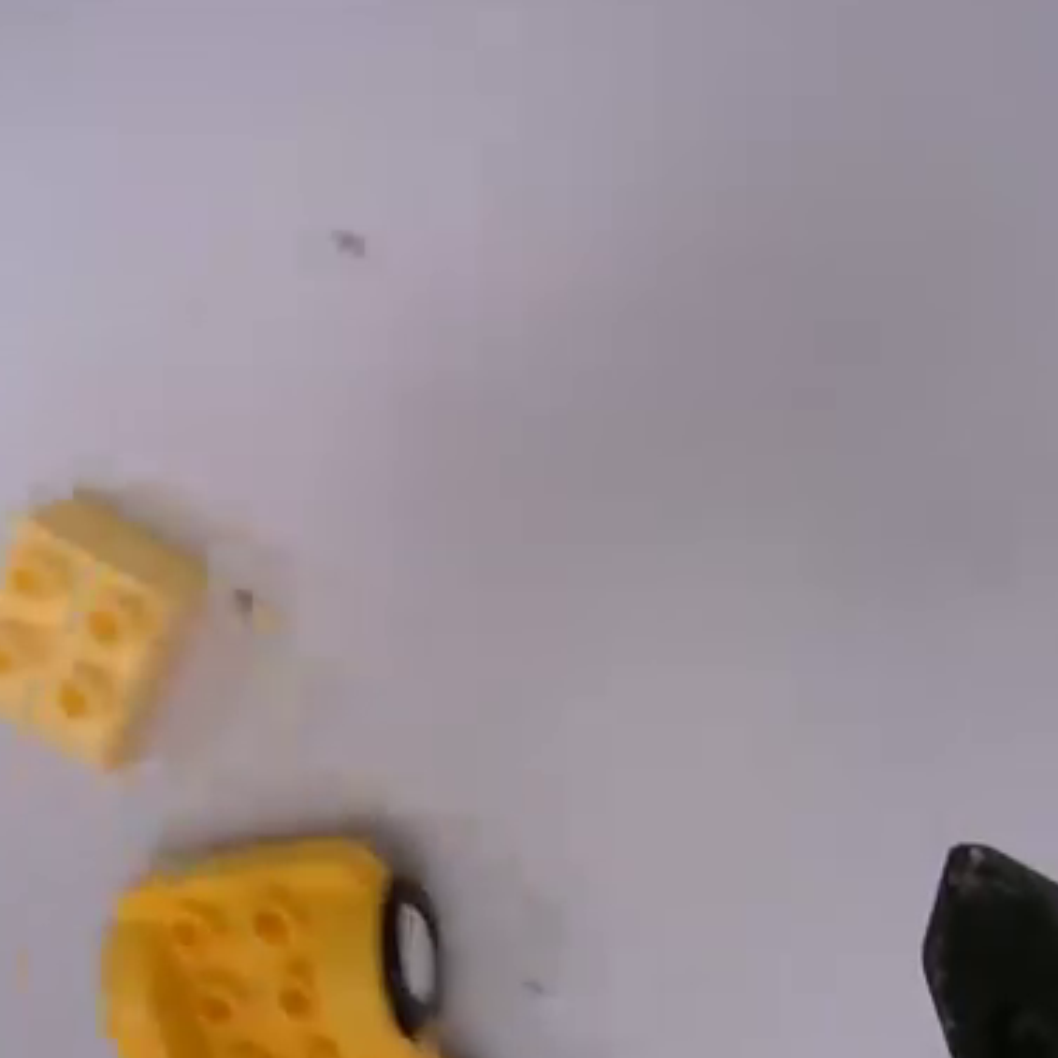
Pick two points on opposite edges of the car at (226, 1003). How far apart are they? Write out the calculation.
Actual span ≈ 5.4 cm
Endpoints: (99, 1003), (394, 1003)
Span in the image = 394 - 99 = 295 px
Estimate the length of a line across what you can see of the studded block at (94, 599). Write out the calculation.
Actual span ≈ 4.2 cm
Endpoints: (32, 725), (136, 517)
Span in the image = √((136 - 32)² + (725 - 517)²) = 233 px
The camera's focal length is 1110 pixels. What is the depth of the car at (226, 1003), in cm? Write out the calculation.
Depth = focal length × actual span / span in the image = 1110 × 5.4 / 295 = 20.3 cm
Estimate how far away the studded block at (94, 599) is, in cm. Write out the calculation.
Depth = focal length × actual span / span in the image = 1110 × 4.2 / 233 = 20.0 cm
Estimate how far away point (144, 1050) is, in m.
0.200
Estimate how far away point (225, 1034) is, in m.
0.205
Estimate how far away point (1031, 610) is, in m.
0.175
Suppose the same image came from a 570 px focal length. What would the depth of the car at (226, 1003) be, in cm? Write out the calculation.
Depth = focal length × actual span / span in the image = 570 × 5.4 / 295 = 10.4 cm
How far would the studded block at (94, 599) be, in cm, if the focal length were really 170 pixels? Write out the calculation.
Depth = focal length × actual span / span in the image = 170 × 4.2 / 233 = 3.1 cm
